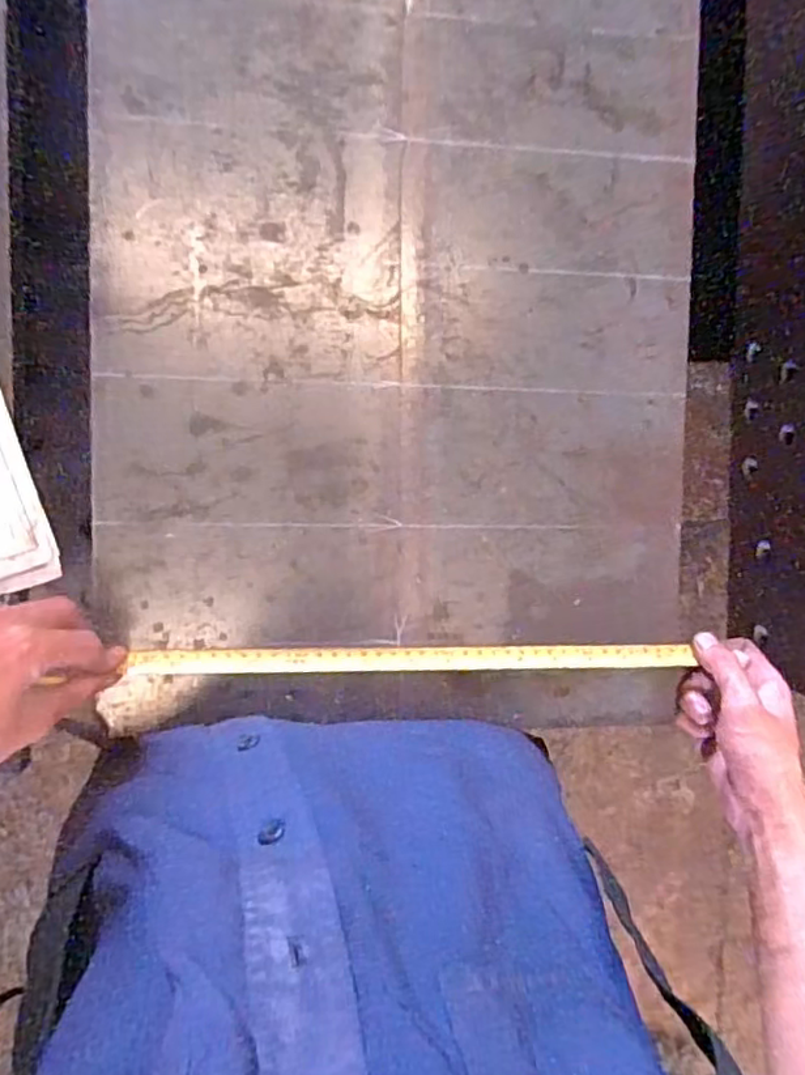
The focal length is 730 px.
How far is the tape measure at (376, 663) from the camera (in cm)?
50.1
